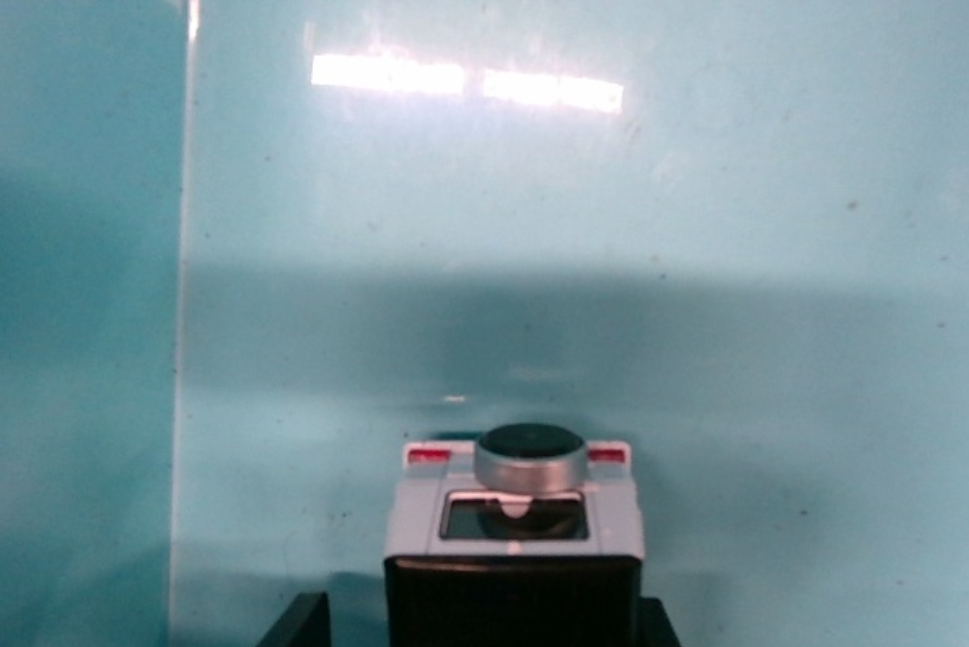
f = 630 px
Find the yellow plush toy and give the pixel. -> There isn't a yellow plush toy in this view.
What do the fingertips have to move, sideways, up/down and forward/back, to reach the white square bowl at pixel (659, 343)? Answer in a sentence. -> No white square bowl in view, so I can't say.
Point to the white jeep toy, then give the depth in millimetres. -> (512, 540), 109 millimetres
